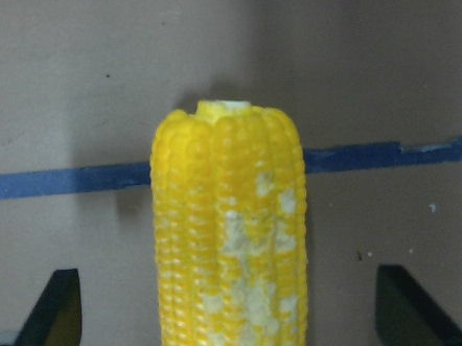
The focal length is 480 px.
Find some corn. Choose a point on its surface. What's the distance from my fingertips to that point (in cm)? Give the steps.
Where the fingertips would meet: at (224, 279), depth ≈ 16.0 cm
Corn: at (227, 161), depth ≈ 14.2 cm
Ahead = object depth - fingertip depth = 14.2 - 16.0 = -1.8 cm
Right of the fingertips ≈ -0.1 cm
Down from the fingertips ≈ -4.1 cm
Straight-line distance = sqrt(ahead^2 + right^2 + down^2) = sqrt((-1.8)^2 + (-0.1)^2 + (-4.1)^2) = 4.5 cm
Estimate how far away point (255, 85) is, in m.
0.18
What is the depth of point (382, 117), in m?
0.19
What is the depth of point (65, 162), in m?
0.19
